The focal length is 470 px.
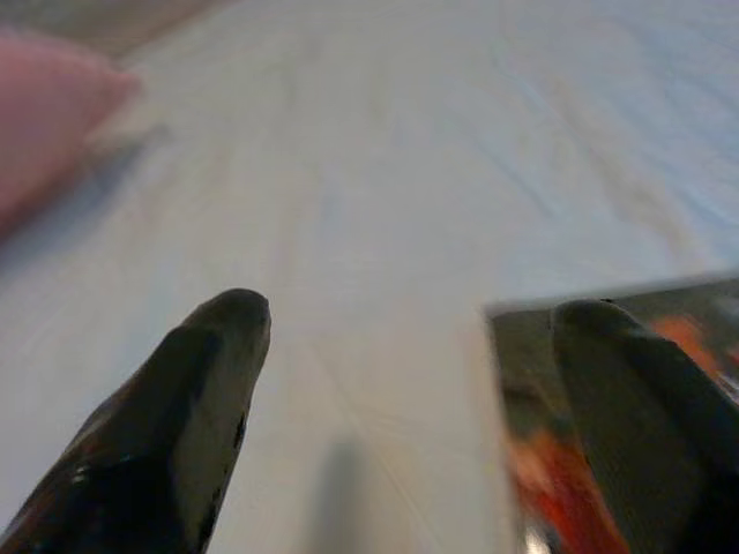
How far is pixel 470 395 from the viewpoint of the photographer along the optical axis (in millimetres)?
162

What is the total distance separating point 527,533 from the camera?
0.12m

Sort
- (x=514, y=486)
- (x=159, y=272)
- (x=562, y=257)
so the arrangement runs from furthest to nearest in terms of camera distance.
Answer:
1. (x=159, y=272)
2. (x=562, y=257)
3. (x=514, y=486)

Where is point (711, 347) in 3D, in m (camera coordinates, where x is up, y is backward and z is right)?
(-0.022, -0.143, 0.104)

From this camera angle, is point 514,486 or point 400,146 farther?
point 400,146

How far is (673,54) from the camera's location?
0.32 meters

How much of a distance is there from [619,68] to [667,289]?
0.732 ft

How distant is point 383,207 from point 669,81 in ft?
0.68

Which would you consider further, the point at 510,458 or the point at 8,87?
the point at 8,87

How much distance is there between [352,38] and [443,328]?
0.39m

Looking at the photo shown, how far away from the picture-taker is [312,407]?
17.1 cm

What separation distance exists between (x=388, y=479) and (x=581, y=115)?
0.24 metres

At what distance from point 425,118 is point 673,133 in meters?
0.14

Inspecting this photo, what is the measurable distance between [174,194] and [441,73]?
0.721 feet

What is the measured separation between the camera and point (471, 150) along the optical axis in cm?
27.5

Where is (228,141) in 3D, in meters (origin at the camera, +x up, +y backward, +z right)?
(0.100, -0.344, -0.108)

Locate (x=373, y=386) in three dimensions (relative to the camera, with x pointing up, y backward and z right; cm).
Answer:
(-4.0, -17.3, 0.0)

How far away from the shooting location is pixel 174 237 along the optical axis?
26.5cm

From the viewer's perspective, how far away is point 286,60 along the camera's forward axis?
453 mm

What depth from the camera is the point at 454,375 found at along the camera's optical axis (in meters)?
0.17

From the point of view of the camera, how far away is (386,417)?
16.3cm

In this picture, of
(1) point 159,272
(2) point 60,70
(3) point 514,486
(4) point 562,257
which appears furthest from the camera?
(2) point 60,70

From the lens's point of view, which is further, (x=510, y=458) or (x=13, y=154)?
(x=13, y=154)
